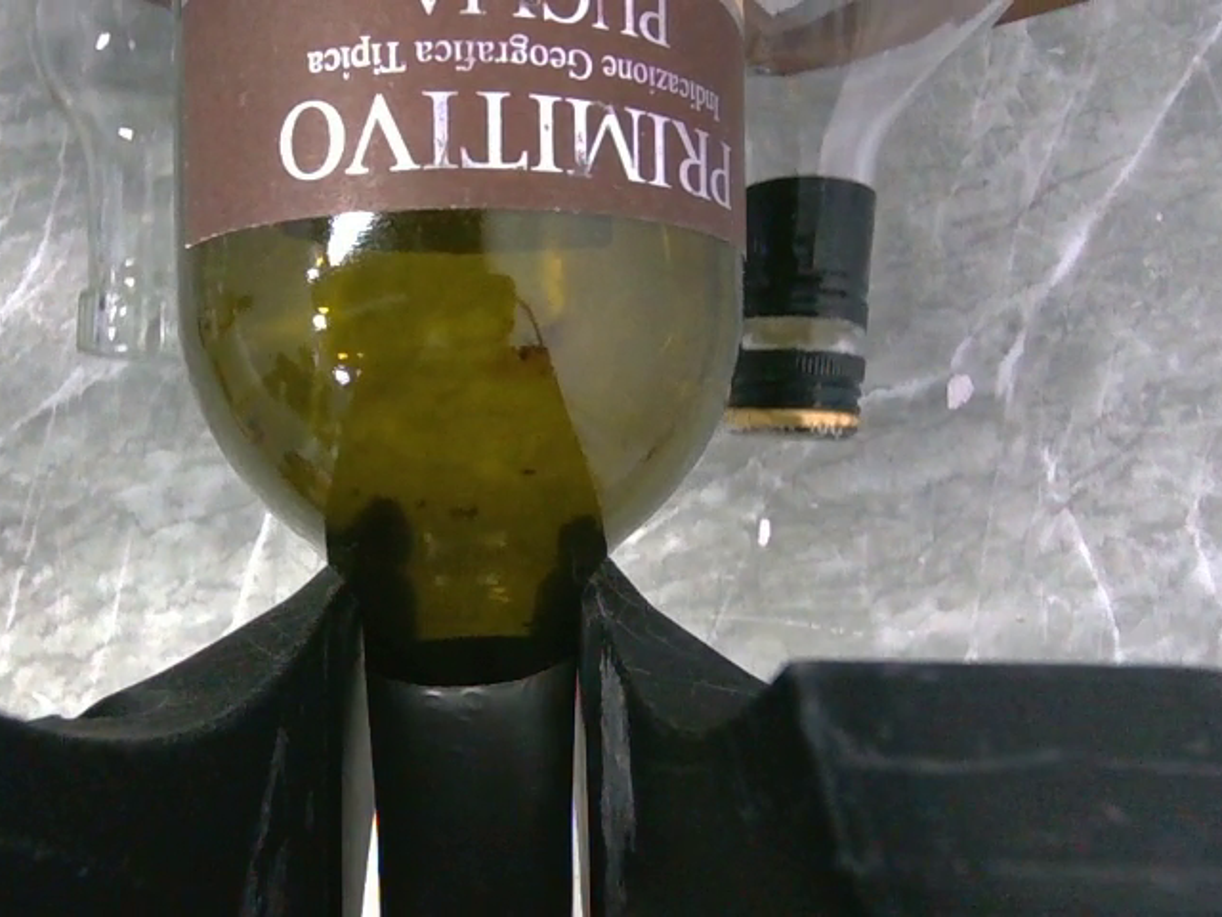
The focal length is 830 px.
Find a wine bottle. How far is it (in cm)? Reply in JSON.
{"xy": [459, 170], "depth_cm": 7.7}
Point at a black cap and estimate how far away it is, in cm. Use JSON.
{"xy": [797, 386], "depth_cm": 16.6}
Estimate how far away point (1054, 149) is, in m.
0.257
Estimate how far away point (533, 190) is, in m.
0.078
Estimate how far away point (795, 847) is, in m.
0.039
